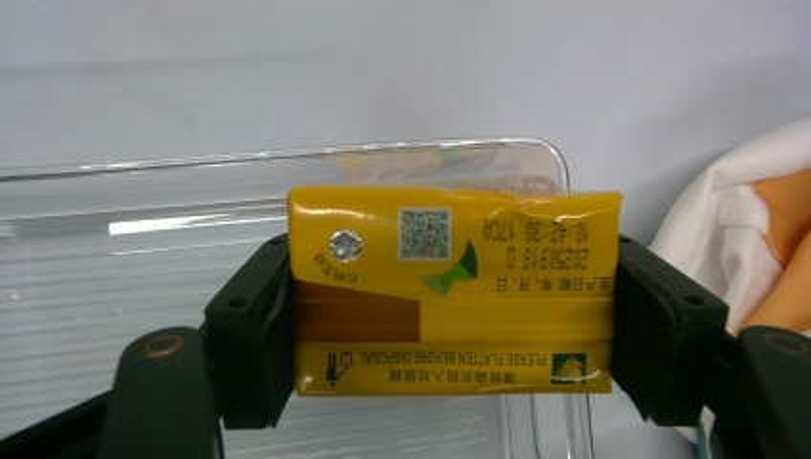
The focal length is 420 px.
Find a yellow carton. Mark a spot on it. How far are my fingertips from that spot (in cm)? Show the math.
Where the fingertips would meet: pixel (441, 257), depth ≈ 11.4 cm
Yellow carton: pixel (454, 280), depth ≈ 7.9 cm
Ahead = object depth - fingertip depth = 7.9 - 11.4 = -3.5 cm
Right of the fingertips ≈ 0.0 cm
Down from the fingertips ≈ 0.2 cm
Total distance = √(ahead² + right² + down²) = √((-3.5)² + 0.0² + 0.2²) = 3.5 cm
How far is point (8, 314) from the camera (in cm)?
17.4
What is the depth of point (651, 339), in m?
0.073
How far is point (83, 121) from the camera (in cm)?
17.7
